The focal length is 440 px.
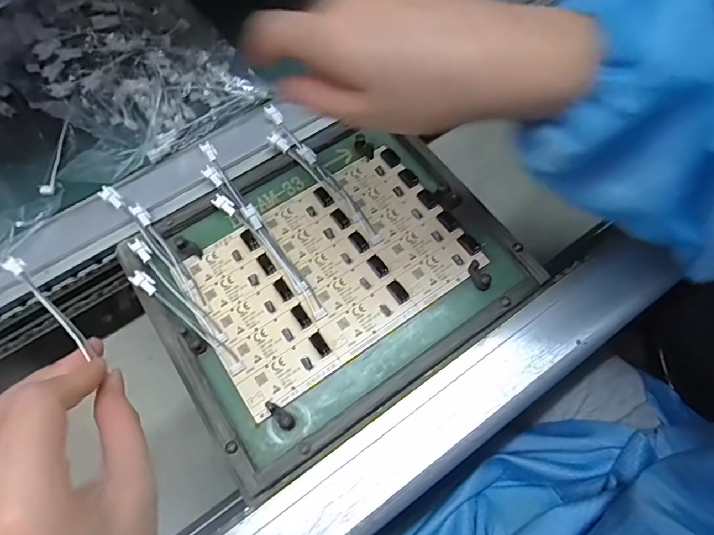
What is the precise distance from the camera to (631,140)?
7.38 inches

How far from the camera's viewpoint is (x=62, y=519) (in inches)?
6.69

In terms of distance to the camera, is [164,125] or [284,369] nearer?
[284,369]

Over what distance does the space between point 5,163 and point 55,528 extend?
1.016ft

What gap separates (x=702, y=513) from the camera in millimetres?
263

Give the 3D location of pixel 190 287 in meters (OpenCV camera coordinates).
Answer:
(-0.118, 0.014, 0.314)

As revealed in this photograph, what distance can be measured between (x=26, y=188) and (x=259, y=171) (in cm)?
17.9

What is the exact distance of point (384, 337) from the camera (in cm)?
30.1

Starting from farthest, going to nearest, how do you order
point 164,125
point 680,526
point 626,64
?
point 164,125, point 680,526, point 626,64

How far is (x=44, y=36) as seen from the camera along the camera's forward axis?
13.45 inches

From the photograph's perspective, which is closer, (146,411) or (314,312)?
(314,312)

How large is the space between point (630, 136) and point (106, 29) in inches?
14.65

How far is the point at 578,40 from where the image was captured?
0.615ft

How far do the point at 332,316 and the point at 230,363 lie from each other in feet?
0.245

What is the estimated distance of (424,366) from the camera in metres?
0.284

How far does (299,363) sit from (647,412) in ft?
1.226

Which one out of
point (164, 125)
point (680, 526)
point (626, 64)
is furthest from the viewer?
point (164, 125)

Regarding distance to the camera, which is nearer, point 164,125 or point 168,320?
point 168,320

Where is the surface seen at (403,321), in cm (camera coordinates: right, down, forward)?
(3.2, 3.7, 30.5)

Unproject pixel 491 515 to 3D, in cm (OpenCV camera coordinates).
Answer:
(14.0, 25.9, 46.3)

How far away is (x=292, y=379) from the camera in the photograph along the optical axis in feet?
0.954

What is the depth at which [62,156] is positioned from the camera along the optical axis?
35.5 cm

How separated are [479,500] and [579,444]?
120mm
